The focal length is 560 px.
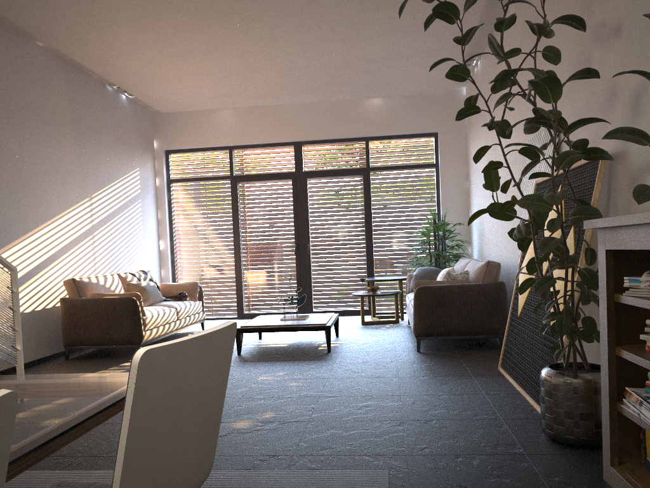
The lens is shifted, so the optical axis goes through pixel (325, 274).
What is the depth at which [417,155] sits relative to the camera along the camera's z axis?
9.16 metres

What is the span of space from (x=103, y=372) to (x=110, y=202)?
124 inches

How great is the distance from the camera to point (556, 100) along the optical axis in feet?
8.38

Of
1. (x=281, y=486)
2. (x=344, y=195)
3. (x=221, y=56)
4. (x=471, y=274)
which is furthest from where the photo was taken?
(x=344, y=195)

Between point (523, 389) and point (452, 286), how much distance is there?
5.95 feet

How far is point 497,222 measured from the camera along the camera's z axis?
6.75 m

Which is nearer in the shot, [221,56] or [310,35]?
[310,35]

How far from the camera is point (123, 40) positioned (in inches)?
236

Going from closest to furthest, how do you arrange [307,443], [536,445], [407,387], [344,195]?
[536,445] → [307,443] → [407,387] → [344,195]

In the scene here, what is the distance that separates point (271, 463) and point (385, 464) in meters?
0.59

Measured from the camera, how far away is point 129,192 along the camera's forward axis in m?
8.43

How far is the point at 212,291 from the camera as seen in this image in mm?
9624

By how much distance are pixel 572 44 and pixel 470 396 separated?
8.47 ft

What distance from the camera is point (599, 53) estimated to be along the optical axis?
137 inches

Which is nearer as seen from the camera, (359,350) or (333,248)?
(359,350)

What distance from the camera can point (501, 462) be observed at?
9.15 feet

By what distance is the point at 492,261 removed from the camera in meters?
5.76

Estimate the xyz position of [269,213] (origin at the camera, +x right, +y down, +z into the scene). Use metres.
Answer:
(-0.93, -1.03, 9.46)

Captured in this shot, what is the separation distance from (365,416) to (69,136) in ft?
17.6

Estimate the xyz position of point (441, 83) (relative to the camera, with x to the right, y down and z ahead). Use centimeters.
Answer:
(168, -276, 810)

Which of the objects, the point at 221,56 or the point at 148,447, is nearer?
the point at 148,447

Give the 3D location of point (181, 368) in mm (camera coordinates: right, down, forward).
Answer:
(-298, 194, 1168)

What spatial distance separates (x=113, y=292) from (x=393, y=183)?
4726 mm
